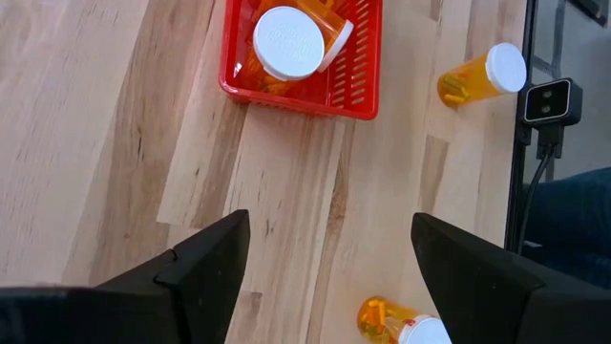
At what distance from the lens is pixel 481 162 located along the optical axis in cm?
34.7

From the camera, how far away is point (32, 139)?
0.193 meters

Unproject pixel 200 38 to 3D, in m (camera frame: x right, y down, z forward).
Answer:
(-0.083, -0.104, 0.236)

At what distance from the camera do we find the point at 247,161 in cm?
24.5

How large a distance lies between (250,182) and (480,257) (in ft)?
0.629

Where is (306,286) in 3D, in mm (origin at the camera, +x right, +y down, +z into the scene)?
(-1, 93, 258)

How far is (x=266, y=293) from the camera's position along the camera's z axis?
0.801 feet

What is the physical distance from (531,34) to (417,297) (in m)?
0.366

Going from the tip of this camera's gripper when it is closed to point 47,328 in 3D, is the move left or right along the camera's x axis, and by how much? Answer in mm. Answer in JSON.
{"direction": "left", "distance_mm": 40}

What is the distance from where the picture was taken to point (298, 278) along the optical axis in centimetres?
25.5

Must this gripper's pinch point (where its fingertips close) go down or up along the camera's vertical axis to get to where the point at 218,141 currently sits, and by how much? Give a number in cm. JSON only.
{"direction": "up", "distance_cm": 4.4}

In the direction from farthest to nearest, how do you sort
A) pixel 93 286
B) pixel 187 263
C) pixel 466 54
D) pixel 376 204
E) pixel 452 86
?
pixel 466 54
pixel 452 86
pixel 376 204
pixel 93 286
pixel 187 263

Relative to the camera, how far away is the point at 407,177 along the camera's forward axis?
30.5 centimetres

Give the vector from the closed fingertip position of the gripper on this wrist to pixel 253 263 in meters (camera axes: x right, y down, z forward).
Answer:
(-0.052, 0.050, 0.132)

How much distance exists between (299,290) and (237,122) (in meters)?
0.145

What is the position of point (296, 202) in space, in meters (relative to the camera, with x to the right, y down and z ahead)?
(-0.009, 0.023, 0.259)

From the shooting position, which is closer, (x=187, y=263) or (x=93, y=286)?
(x=187, y=263)

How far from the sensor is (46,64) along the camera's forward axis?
19.8 cm

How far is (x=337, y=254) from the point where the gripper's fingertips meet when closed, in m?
0.169

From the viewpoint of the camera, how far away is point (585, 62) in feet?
6.710

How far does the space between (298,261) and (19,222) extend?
0.614ft

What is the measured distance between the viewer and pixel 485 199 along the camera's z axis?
34.6 cm

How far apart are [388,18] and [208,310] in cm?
31.9

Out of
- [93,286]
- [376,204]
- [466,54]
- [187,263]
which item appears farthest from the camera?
[466,54]

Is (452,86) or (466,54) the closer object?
(452,86)

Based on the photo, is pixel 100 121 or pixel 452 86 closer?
pixel 100 121

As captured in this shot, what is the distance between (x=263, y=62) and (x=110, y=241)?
6.10 inches
